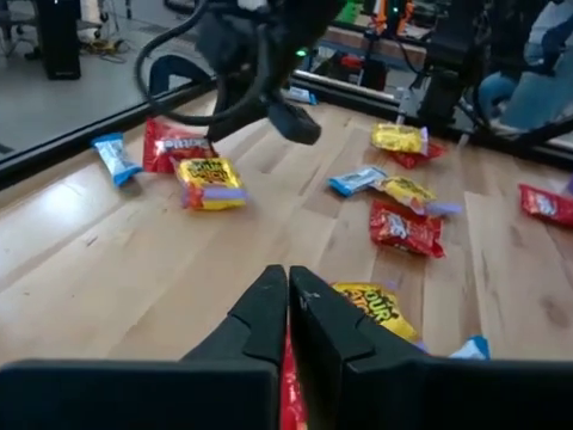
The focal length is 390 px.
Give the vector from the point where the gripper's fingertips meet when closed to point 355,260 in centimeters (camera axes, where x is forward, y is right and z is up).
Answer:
(23.2, 5.8, -2.0)

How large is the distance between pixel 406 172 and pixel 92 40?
4.115 metres

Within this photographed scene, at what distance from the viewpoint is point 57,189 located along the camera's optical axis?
0.334m

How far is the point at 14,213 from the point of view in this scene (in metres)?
0.296

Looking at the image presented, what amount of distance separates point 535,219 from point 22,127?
2.616m

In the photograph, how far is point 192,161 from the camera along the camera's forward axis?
1.267 ft

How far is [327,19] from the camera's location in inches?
13.71

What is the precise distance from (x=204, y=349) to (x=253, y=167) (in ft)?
1.301

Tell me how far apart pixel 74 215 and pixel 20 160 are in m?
0.081

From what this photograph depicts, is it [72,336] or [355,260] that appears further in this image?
[355,260]

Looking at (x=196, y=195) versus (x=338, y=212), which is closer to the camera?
(x=196, y=195)

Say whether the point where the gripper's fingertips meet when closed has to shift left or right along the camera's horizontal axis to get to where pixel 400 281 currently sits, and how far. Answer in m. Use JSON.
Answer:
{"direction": "right", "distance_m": 0.094}

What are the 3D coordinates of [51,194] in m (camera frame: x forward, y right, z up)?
(0.328, -0.210, 0.019)

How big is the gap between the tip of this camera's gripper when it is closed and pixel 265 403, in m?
0.075

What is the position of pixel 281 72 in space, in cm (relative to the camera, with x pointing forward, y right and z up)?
(36.2, -0.6, 13.3)

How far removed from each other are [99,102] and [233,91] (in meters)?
2.764

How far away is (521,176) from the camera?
595 millimetres

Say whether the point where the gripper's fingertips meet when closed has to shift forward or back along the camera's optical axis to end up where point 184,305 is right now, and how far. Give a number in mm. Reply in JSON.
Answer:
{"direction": "forward", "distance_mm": 150}

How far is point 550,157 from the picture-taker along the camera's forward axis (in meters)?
0.660

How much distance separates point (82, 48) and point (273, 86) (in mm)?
4090

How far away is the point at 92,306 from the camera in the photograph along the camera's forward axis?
241 millimetres

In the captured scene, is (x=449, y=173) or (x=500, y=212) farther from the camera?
(x=449, y=173)

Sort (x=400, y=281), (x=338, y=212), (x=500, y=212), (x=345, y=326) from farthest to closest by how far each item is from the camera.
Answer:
(x=500, y=212), (x=338, y=212), (x=400, y=281), (x=345, y=326)

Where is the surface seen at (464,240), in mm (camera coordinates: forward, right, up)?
(408, 180, -26)

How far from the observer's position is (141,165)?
40.3cm

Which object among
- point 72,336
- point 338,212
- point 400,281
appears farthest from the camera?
point 338,212

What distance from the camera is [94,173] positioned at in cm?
37.0
